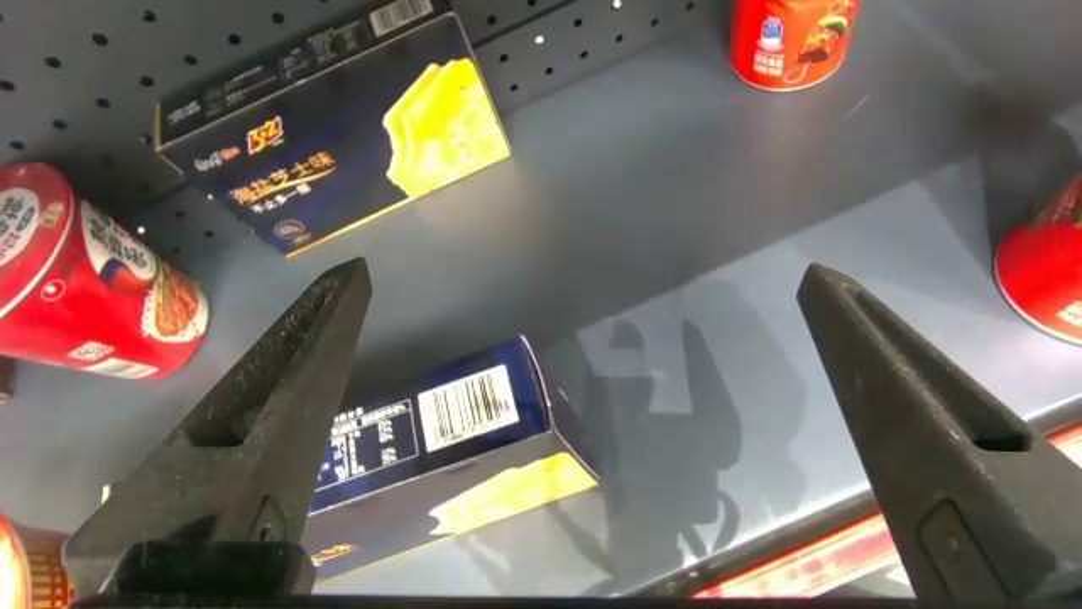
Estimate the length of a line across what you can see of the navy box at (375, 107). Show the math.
True size: about 15.9 cm
Edges: (199, 189), (476, 62)
Size in pixels = sqrt((476 - 199)^2 + (189 - 62)^2) = 305 px
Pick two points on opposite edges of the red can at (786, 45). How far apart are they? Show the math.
True size: about 6.1 cm
Edges: (731, 45), (847, 45)
Size in pixels = 847 - 731 = 116 px
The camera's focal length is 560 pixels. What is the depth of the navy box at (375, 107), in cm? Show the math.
Distance from the camera = focal length * true size / size in pixels = 560 * 15.9 / 305 = 29.2 cm
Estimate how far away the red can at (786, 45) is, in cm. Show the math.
Distance from the camera = focal length * true size / size in pixels = 560 * 6.1 / 116 = 29.4 cm
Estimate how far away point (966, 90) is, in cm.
30.8
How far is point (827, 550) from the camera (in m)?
0.225
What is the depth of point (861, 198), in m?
0.289
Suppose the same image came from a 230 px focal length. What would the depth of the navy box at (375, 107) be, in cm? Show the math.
Distance from the camera = focal length * true size / size in pixels = 230 * 15.9 / 305 = 12.0 cm
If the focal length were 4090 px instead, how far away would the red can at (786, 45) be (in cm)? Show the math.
Distance from the camera = focal length * true size / size in pixels = 4090 * 6.1 / 116 = 215.1 cm
